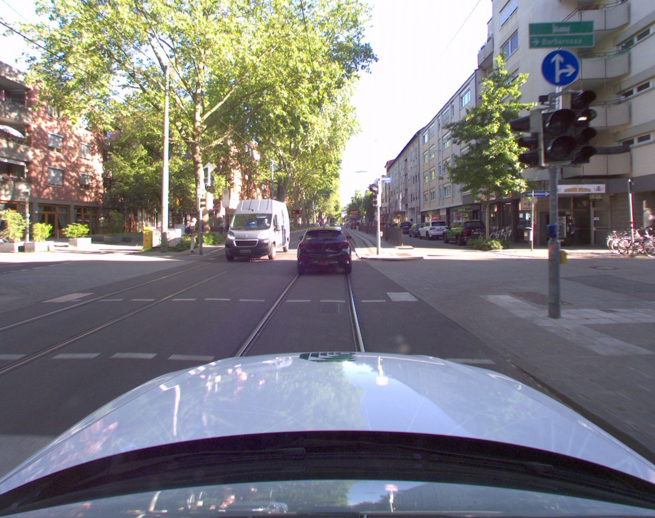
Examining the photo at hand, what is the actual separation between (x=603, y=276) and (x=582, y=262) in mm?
3610

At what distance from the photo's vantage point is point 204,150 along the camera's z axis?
70.8 feet

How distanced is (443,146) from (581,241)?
22.6 metres

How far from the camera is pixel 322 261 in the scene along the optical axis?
33.1ft

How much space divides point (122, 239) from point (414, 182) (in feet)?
148

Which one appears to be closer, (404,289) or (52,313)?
(52,313)

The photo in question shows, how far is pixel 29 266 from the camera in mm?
13302

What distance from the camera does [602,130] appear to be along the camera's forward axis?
66.2ft

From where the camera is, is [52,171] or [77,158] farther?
[77,158]

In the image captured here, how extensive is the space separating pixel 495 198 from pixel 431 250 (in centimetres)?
867

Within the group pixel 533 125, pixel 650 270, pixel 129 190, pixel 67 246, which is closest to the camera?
pixel 533 125

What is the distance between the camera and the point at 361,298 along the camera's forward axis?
23.5 ft

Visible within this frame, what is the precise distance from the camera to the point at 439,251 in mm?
17535

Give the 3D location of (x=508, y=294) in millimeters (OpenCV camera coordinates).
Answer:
(3737, 702, 7271)

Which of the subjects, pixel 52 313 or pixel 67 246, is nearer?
pixel 52 313

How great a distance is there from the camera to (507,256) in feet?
49.1

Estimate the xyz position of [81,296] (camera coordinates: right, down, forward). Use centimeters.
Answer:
(-542, 79, 763)

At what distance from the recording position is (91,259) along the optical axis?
1574 centimetres

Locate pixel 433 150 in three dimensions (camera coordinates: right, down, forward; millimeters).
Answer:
(14011, -14175, 44558)

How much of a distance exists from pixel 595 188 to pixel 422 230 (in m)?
14.1

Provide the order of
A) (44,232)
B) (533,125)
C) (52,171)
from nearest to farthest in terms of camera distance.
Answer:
1. (533,125)
2. (44,232)
3. (52,171)

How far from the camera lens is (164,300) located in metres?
7.11

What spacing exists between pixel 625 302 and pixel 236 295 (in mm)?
7404
